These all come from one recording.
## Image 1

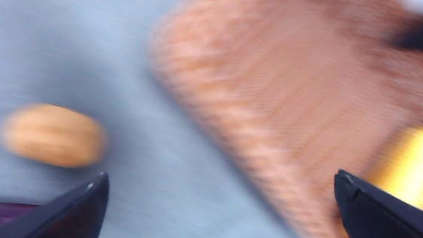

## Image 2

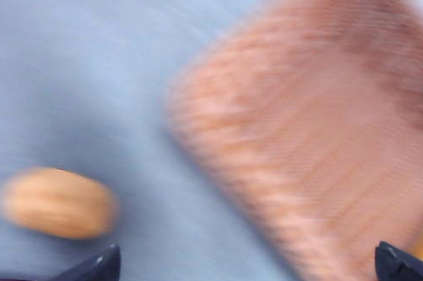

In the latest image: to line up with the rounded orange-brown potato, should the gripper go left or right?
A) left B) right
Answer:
A
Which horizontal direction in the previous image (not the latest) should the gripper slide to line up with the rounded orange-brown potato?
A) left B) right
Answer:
A
